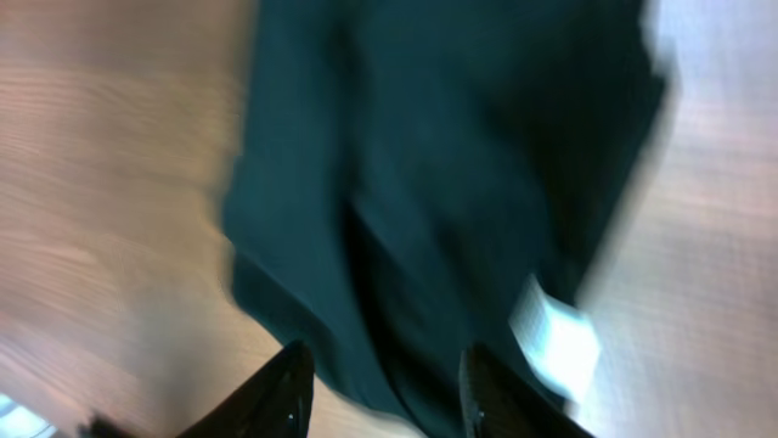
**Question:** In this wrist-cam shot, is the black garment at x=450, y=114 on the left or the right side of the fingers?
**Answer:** Right.

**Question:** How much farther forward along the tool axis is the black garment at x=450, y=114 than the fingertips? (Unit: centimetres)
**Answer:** About 12.6 centimetres along the axis.

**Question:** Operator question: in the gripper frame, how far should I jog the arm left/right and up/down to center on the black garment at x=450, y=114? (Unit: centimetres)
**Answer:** Move the gripper 3.1 centimetres right and 3.6 centimetres up.

